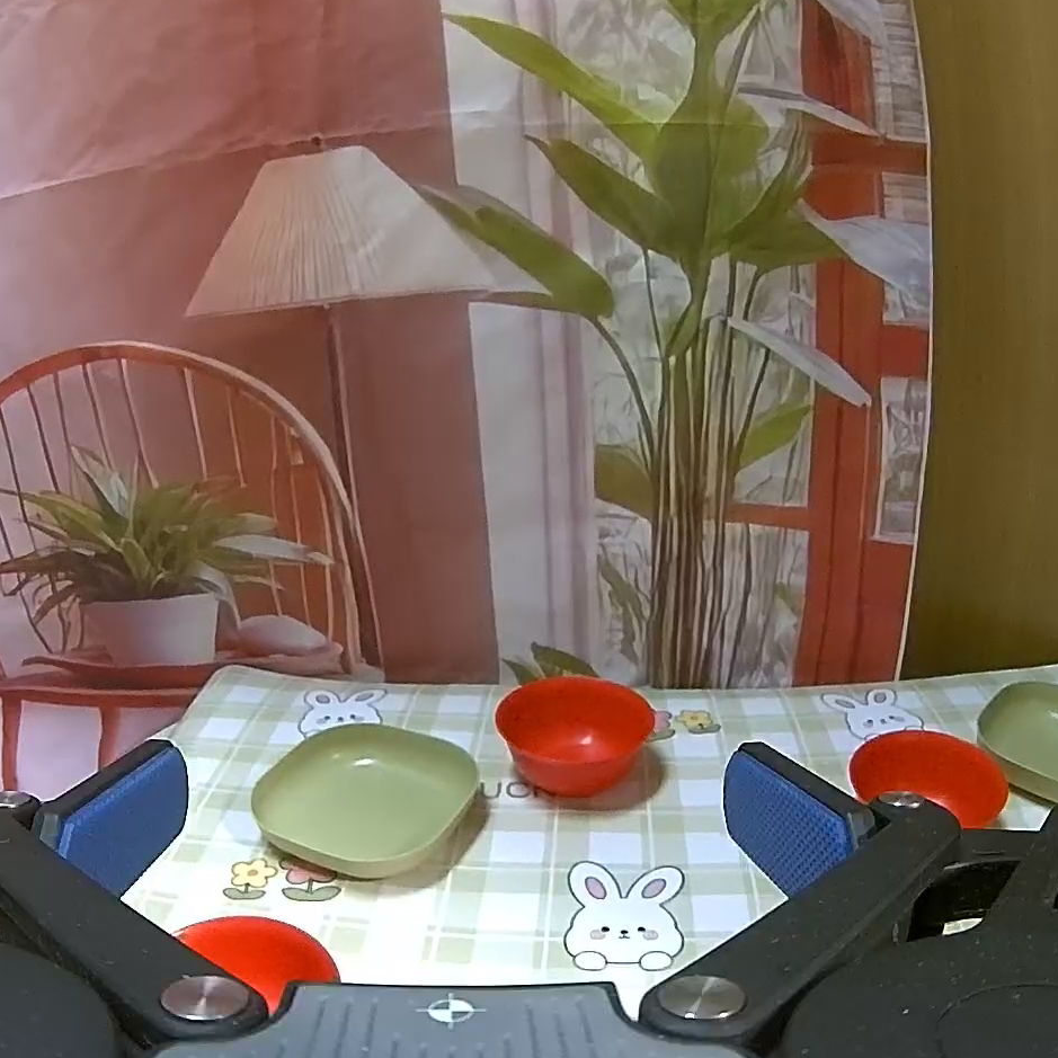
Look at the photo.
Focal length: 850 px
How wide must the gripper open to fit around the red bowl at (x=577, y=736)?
around 4.4 in
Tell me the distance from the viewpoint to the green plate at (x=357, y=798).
around 23.8 in
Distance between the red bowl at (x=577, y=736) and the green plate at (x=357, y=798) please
around 7.2 in
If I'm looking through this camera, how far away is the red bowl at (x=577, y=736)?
around 26.1 in
